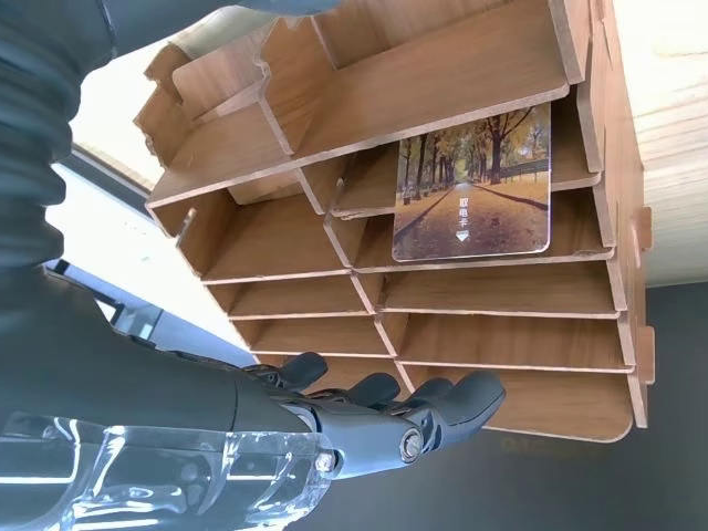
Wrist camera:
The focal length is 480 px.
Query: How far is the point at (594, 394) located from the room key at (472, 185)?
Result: The distance is about 4.3 inches.
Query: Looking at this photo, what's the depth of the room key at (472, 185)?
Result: Its depth is about 6.3 inches.
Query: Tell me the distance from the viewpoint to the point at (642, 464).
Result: 9.8 inches, roughly.
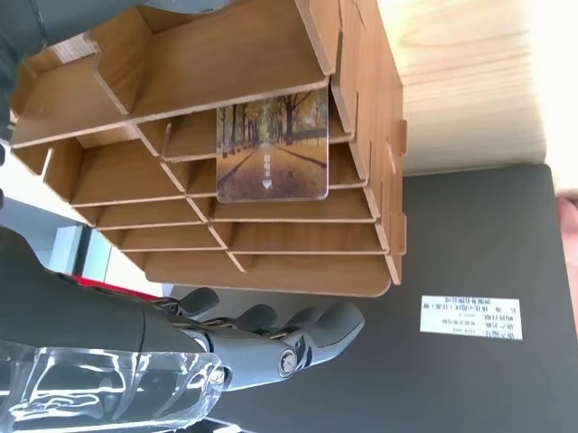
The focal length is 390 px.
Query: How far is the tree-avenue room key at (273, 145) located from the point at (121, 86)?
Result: The distance is about 3.2 inches.
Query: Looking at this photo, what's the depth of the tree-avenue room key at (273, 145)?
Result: Its depth is about 7.3 inches.
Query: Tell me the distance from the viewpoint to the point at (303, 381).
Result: 12.6 inches, roughly.
